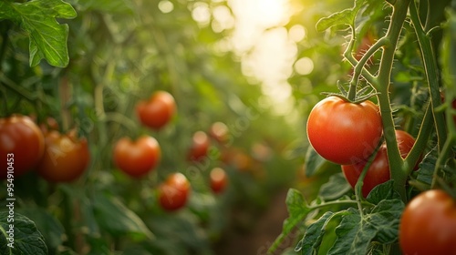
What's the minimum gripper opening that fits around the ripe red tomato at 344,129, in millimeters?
71 mm.
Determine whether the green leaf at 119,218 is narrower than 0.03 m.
No.
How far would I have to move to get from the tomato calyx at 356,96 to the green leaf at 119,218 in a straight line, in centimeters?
57.9 cm.
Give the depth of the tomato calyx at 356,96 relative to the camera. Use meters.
0.733 m.
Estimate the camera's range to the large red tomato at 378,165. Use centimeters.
73.5 cm.
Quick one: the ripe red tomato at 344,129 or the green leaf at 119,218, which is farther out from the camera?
The green leaf.
